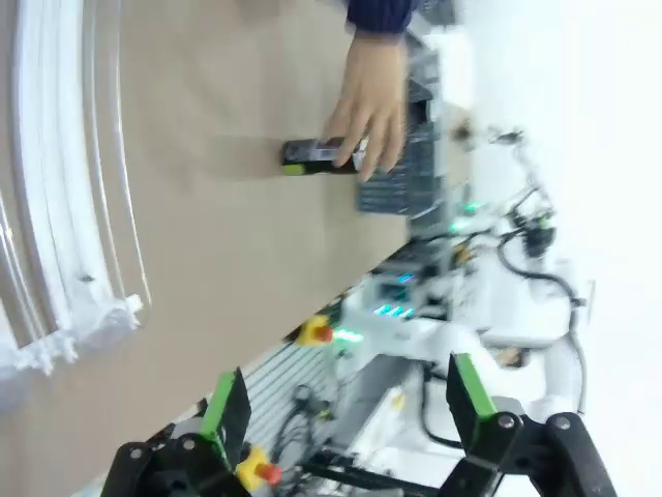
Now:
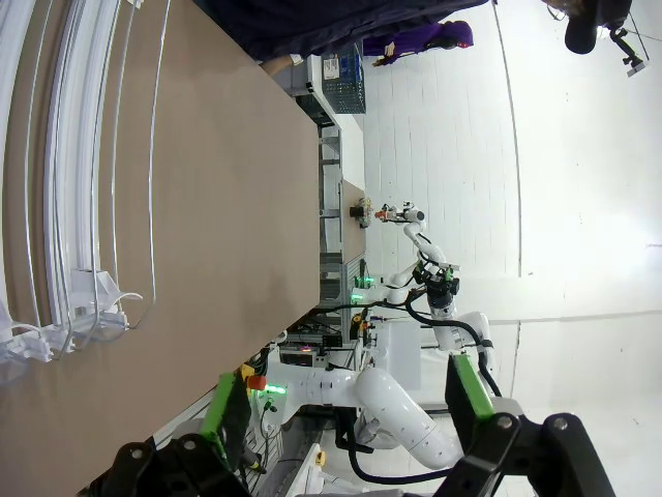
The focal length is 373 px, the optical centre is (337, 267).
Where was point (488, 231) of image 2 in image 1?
[600, 161]
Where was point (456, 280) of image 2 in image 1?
[552, 229]
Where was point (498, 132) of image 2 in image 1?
[608, 55]
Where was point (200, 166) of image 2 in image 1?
[229, 125]
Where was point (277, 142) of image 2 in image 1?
[342, 77]
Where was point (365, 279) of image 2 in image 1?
[469, 205]
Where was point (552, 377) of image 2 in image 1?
[652, 327]
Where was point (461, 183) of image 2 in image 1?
[572, 108]
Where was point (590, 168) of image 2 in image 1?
out of view
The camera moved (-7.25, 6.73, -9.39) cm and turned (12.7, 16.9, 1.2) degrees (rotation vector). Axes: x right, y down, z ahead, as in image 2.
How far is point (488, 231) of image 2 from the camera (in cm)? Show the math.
In image 1: (600, 161)
Lens distortion: too large to triangulate
Depth ≈ 436.0 cm
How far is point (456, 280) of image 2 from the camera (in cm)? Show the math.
In image 1: (552, 229)
Lens distortion: too large to triangulate
Depth ≈ 114.3 cm
